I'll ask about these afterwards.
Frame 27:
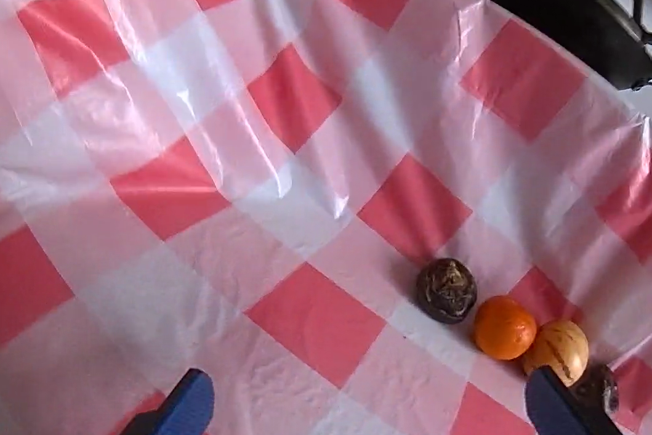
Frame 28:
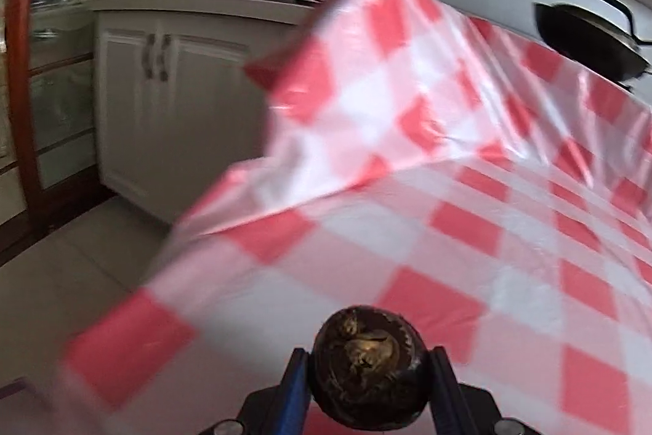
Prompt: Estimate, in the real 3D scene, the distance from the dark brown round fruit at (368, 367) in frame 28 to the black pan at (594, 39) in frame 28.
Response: Approximately 80.4 centimetres

